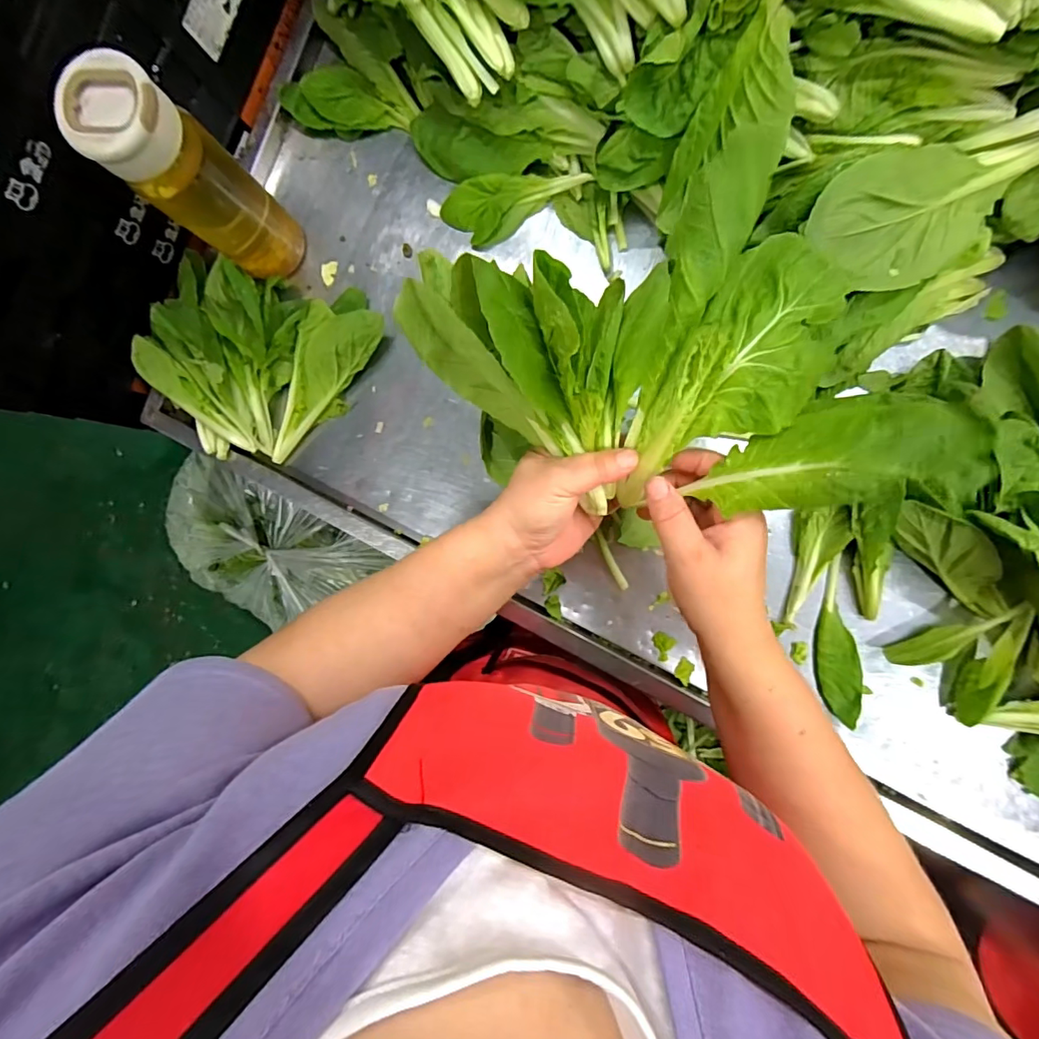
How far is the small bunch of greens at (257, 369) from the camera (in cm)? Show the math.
Opposite edges: (314, 299), (218, 458)
Actual size ≈ 18.7 cm
Apparent size = sqrt((314 - 218)^2 + (458 - 299)^2) = 186 px
Focal length ≈ 510 px
Depth = focal length * actual size / apparent size = 510 * 18.7 / 186 = 51.3 cm
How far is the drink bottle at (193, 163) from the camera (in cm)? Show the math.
Opposite edges: (66, 64), (286, 277)
Actual size ≈ 26.9 cm
Apparent size = sqrt((286 - 66)^2 + (277 - 64)^2) = 306 px
Depth = focal length * actual size / apparent size = 510 * 26.9 / 306 = 44.8 cm
